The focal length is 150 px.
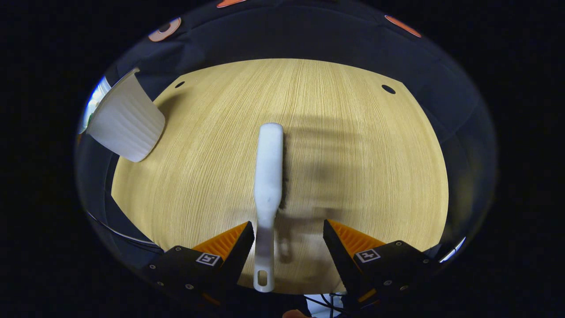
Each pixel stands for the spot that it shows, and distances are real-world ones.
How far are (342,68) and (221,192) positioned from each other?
530 mm

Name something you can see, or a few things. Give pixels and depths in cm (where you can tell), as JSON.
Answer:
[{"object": "wooden desktop", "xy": [362, 185], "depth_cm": 20.0}, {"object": "white small broom", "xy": [269, 172]}]

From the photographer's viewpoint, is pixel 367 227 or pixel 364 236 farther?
pixel 367 227

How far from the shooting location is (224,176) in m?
0.216

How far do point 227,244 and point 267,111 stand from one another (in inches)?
10.37

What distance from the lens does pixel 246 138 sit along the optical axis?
0.243 meters

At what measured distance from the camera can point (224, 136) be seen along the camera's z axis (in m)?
0.251

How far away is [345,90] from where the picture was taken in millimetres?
294

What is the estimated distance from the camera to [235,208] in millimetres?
193

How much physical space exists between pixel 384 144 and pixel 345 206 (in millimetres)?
164

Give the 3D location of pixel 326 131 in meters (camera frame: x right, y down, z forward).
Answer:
(0.079, -0.063, 0.242)

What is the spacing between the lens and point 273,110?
269 mm

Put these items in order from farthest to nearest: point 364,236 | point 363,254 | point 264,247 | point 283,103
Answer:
point 283,103
point 264,247
point 364,236
point 363,254

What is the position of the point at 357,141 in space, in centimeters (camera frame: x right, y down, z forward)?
(13.5, -4.3, 23.1)

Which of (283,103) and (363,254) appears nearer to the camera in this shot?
(363,254)

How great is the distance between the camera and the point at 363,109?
26.5cm

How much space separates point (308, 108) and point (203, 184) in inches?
10.19

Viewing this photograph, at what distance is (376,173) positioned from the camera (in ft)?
0.676
